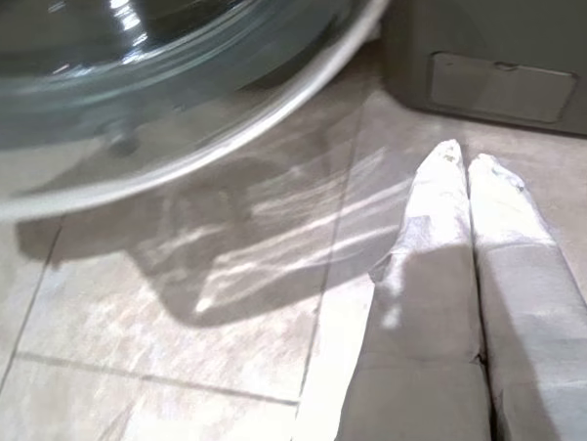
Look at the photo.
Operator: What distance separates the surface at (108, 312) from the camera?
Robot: Approx. 77.0 cm.
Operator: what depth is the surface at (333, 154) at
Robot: Approx. 79.2 cm.
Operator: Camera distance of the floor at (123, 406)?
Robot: Approx. 73.3 cm.
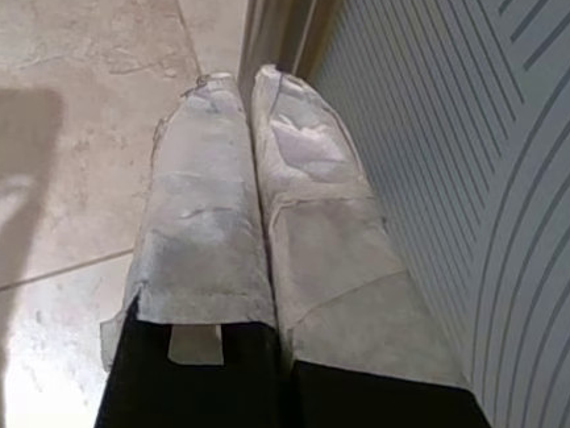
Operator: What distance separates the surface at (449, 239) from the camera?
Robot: Approx. 41.4 cm.
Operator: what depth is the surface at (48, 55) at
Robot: Approx. 73.6 cm.
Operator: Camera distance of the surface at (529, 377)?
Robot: Approx. 36.8 cm.
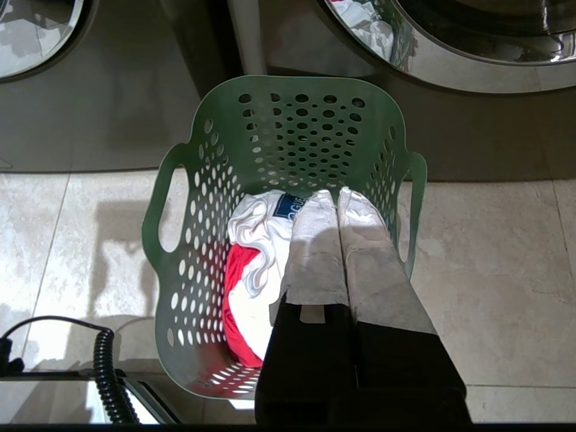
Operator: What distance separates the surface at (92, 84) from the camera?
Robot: Approx. 55.4 cm.
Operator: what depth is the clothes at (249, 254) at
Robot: Approx. 60.6 cm.
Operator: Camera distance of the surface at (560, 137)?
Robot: Approx. 59.1 cm.
